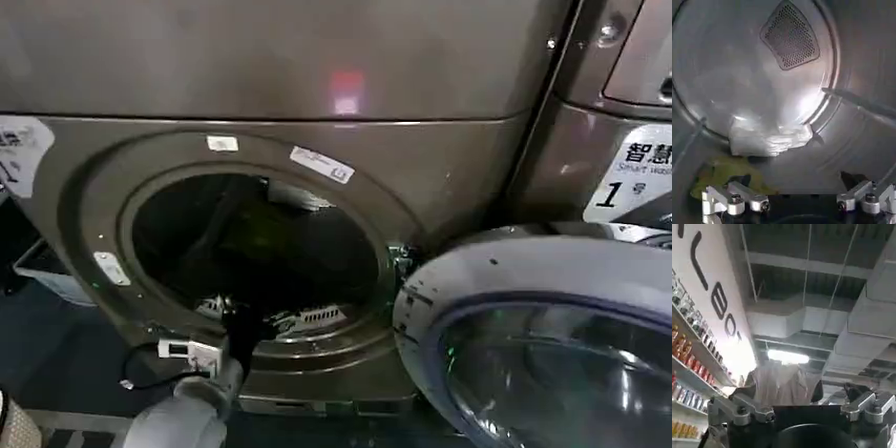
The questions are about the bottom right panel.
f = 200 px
**Question:** distance from camera to the spot at pixel (740, 290)?
**Answer:** 0.385 meters

**Question:** Can you tell me which is farther away, the spot at pixel (770, 281) or the pale cloth at (781, 384)?
**Answer:** The spot at pixel (770, 281)

**Question:** From this vantage point, how far off is the spot at pixel (810, 280)?
**Answer:** 0.466 meters

**Question:** Give the 3D distance separating the spot at pixel (689, 285) and the pale cloth at (781, 384).
**Answer:** 0.163 meters

**Question:** Which is farther from the spot the photo was taken from, the spot at pixel (689, 285) or the spot at pixel (727, 344)?
**Answer:** The spot at pixel (727, 344)

**Question:** camera-to-spot at pixel (764, 352) minus camera-to-spot at pixel (704, 392)?
**Answer:** 0.421 meters

